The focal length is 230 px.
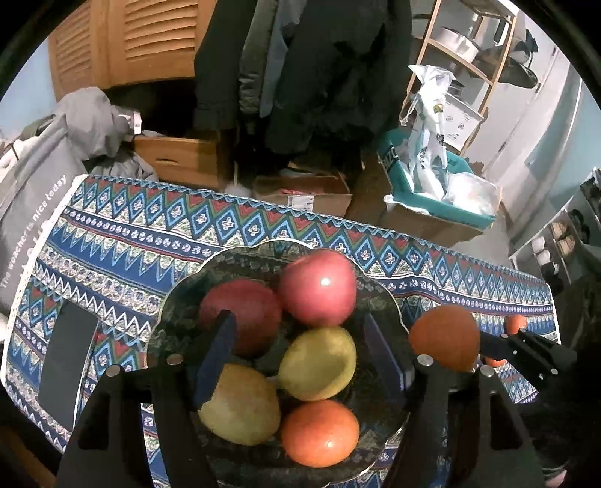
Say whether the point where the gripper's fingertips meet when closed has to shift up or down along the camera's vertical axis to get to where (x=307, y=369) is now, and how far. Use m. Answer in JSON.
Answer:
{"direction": "down", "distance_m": 0.056}

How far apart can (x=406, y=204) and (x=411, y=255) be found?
21.3cm

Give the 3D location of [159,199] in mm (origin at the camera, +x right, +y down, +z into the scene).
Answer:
(-193, -75, 270)

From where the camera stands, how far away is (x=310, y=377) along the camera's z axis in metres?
0.16

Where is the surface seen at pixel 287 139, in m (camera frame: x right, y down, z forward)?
(-0.023, -0.237, 0.439)

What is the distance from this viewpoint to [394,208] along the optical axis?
47.4 cm

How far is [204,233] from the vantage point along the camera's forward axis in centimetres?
27.1

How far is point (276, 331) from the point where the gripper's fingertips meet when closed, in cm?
7.6

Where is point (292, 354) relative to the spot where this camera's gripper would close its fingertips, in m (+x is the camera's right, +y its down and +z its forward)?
(-0.005, 0.048, 0.045)

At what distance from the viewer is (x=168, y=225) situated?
261 millimetres

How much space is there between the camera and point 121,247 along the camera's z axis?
0.777 ft

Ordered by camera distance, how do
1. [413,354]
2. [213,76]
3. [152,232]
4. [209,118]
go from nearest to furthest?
[413,354], [152,232], [213,76], [209,118]

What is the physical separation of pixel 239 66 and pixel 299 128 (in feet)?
0.63

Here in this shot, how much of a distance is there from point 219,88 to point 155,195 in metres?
0.29

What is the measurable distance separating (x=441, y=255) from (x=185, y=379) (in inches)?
14.07

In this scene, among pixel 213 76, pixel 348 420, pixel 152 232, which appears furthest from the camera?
pixel 213 76

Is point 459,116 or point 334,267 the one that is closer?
point 334,267

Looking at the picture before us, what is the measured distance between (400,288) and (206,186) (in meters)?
0.71

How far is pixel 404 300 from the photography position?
25.6 cm

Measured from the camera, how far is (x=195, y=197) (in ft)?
0.92

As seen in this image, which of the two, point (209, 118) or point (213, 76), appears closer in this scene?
point (213, 76)

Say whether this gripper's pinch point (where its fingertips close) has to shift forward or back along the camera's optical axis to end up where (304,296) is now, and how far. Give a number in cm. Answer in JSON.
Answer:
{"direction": "forward", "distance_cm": 5.1}

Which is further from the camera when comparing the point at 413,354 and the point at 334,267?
the point at 334,267

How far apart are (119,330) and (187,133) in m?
0.65

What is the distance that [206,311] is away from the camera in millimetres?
179

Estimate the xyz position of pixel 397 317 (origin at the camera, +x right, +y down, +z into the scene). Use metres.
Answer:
(0.097, 0.063, 0.207)

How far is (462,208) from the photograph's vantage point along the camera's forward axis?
45.7 centimetres
